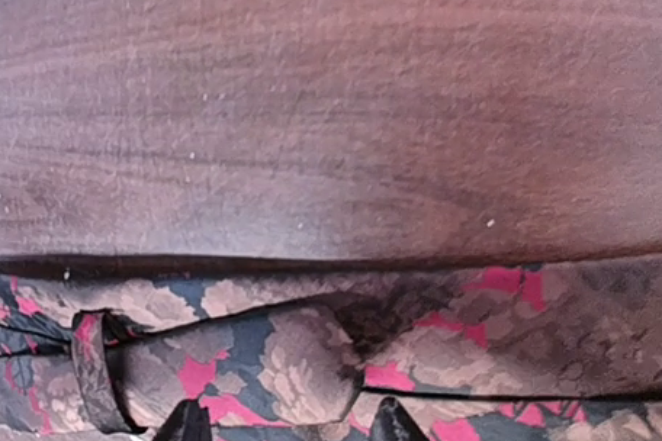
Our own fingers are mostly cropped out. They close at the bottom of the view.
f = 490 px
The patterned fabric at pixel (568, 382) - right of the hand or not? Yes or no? Yes
